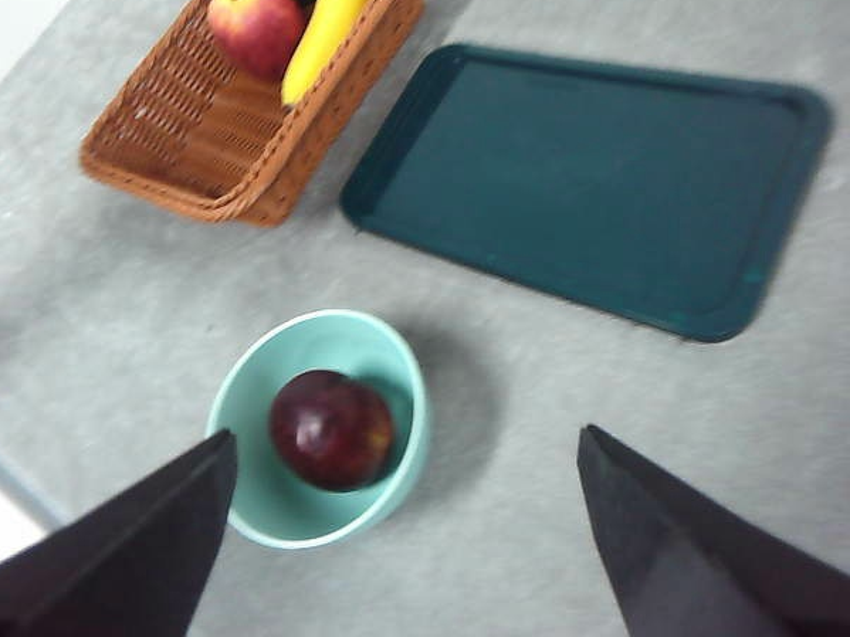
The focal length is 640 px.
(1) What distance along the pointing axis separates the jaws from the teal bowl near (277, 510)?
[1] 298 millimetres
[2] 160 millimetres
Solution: [2]
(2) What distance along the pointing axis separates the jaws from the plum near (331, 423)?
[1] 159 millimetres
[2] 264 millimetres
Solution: [1]
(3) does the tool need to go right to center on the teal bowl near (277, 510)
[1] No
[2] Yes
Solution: [1]
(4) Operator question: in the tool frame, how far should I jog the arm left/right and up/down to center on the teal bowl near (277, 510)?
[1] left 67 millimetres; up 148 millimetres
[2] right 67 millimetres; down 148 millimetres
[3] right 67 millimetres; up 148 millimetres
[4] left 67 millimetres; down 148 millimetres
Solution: [4]
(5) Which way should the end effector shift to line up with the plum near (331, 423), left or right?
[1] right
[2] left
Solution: [2]
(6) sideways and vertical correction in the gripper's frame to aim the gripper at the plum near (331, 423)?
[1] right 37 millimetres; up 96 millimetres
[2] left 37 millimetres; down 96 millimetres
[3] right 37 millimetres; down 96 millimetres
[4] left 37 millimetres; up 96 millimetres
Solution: [2]
